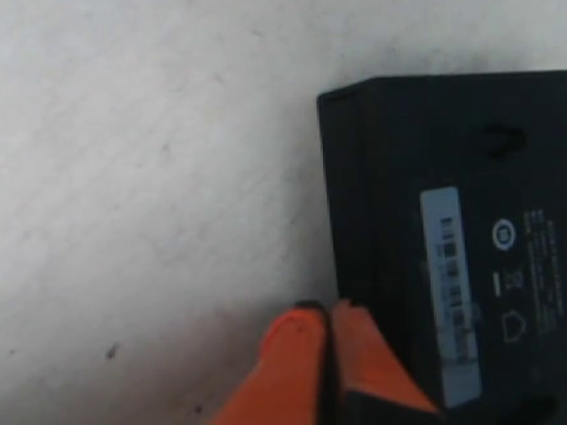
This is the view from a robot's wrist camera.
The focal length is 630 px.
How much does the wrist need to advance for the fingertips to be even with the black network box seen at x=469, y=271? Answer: Something like 0.6 cm.
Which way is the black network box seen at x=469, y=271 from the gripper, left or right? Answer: From what I can see, right.
